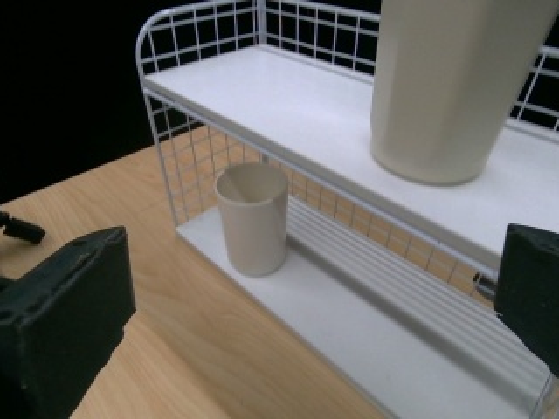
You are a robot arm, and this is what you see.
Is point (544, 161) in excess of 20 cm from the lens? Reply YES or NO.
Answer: YES.
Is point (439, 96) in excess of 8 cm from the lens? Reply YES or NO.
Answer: YES.
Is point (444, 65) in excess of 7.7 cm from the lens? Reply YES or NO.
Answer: YES.
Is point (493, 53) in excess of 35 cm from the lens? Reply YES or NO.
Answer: NO.
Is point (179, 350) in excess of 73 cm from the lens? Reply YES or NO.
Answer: NO.
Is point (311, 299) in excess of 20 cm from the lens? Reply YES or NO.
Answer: YES.
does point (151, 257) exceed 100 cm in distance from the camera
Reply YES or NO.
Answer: NO.
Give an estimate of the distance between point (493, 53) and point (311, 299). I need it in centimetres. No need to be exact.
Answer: 27
